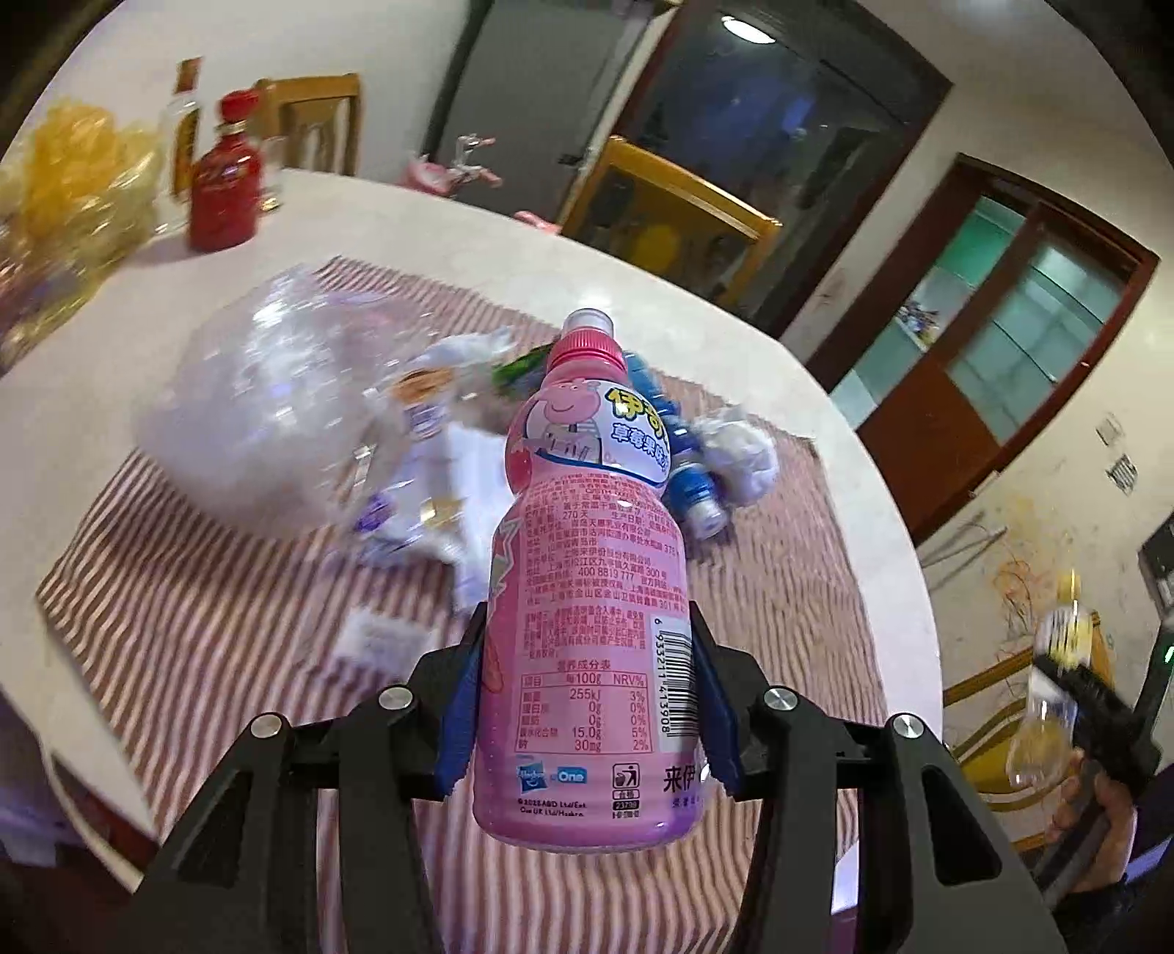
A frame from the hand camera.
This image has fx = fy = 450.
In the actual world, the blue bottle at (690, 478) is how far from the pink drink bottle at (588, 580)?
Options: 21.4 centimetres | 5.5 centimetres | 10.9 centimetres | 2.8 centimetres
21.4 centimetres

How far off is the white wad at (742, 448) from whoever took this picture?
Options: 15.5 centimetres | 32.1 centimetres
32.1 centimetres

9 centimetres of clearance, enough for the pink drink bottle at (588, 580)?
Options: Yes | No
Yes

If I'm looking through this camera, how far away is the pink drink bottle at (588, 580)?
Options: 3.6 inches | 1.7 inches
3.6 inches

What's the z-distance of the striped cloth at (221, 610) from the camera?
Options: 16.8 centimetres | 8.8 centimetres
16.8 centimetres

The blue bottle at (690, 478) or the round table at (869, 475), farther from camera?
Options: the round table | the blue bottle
the round table

